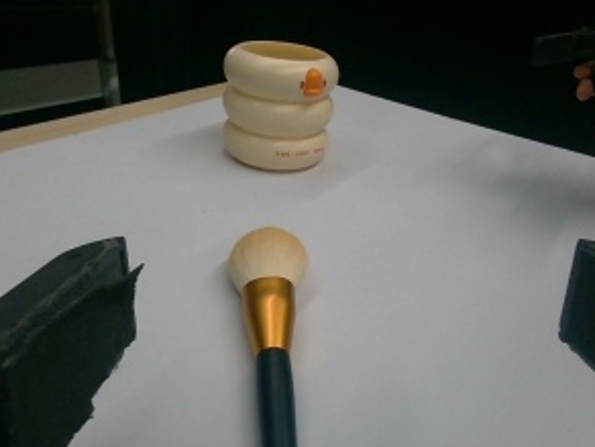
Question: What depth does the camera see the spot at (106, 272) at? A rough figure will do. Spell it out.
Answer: Eight centimetres

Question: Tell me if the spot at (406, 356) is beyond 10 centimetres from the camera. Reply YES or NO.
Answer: YES

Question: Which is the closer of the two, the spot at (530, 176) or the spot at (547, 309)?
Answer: The spot at (547, 309)

